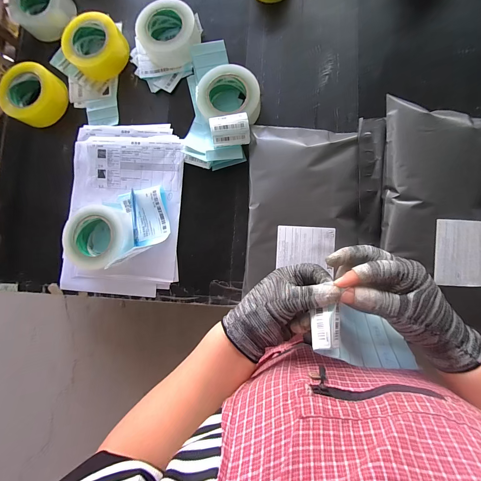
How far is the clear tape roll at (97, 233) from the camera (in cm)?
50.8
